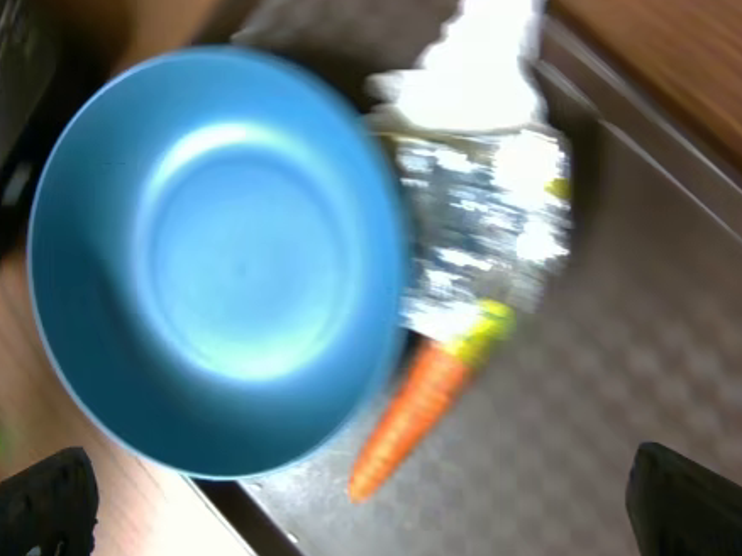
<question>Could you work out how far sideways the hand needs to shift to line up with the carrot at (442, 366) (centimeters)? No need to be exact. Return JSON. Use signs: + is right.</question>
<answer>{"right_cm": 4}</answer>
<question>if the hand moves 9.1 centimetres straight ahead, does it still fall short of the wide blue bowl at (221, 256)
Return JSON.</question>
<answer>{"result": true}</answer>
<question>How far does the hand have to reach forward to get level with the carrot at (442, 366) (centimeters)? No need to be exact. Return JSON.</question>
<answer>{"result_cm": 14}</answer>
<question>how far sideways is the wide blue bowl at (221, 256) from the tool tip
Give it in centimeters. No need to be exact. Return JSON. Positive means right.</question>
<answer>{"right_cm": -7}</answer>
